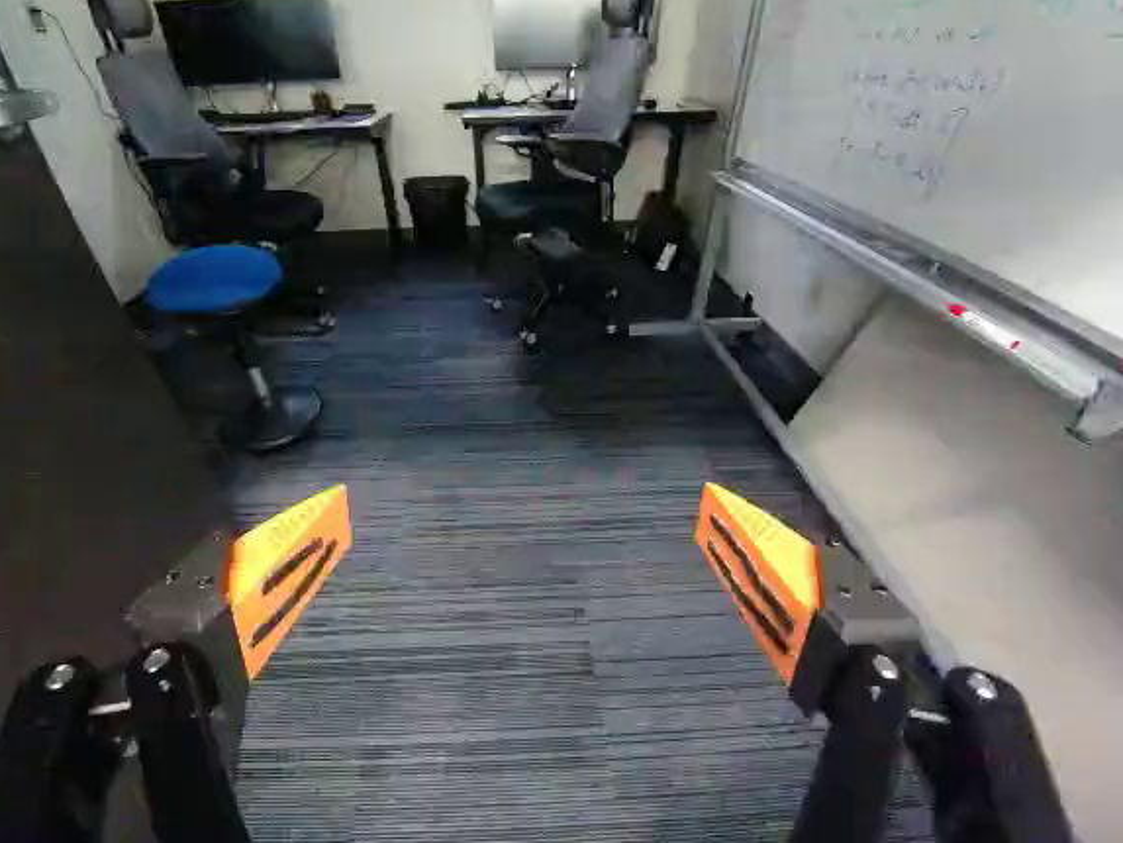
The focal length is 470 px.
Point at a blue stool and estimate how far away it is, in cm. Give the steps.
Location: (210, 285)
Edges: (194, 250), (303, 436)
Size in the image = √((303 − 194)² + (436 − 250)²) = 216 px
Real size ≈ 59.1 cm
Distance from the camera = focal length × real size / size in the image = 470 × 59.1 / 216 = 128.6 cm
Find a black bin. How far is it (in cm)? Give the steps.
Location: (438, 197)
Edges: (437, 177), (437, 249)
Size in the image = 249 − 177 = 72 px
Real size ≈ 40.5 cm
Distance from the camera = focal length × real size / size in the image = 470 × 40.5 / 72 = 264.4 cm
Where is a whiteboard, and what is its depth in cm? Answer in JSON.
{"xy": [937, 79], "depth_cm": 77.6}
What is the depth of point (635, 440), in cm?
147.1
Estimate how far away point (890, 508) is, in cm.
103.9
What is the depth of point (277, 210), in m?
1.84
